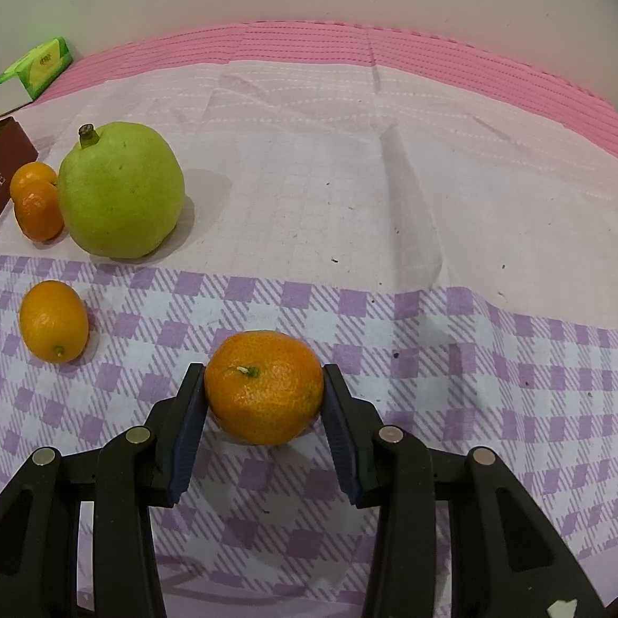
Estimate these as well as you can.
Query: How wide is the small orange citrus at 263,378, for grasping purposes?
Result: 4.0 cm
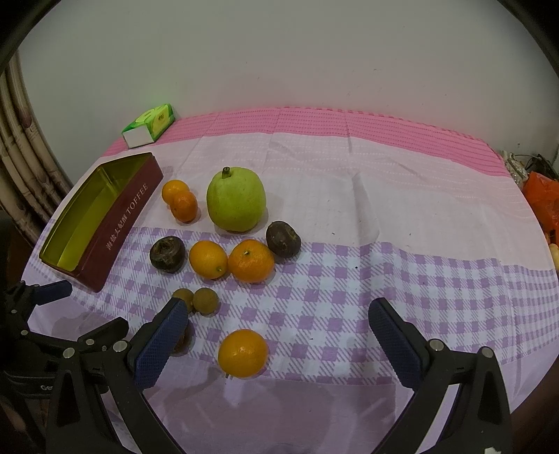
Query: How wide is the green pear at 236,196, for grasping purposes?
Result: 6.0 cm
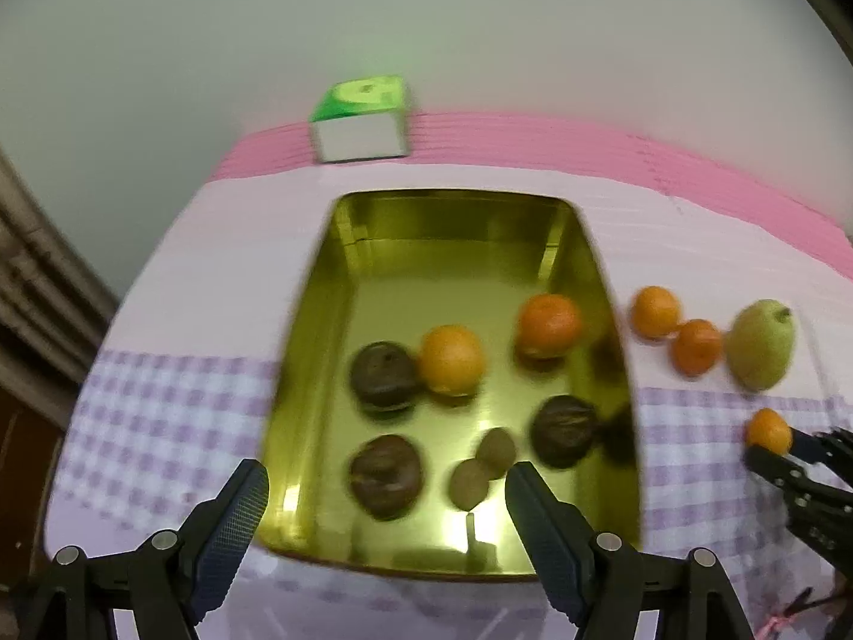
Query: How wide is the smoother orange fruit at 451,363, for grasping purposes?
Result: 3.6 cm
